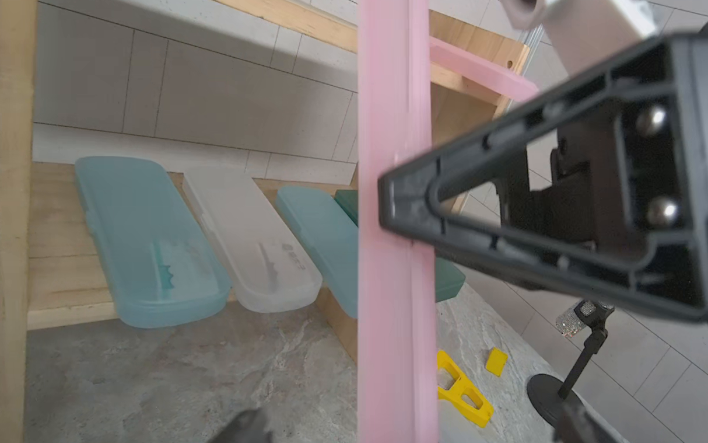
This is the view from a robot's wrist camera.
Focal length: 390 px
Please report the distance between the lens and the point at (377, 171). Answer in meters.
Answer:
0.124 m
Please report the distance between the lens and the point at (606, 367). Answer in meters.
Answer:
0.722 m
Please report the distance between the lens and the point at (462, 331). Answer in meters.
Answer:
0.743 m
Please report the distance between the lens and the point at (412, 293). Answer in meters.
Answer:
0.122 m
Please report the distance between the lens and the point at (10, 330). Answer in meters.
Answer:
0.277 m
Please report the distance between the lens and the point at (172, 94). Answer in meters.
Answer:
0.567 m
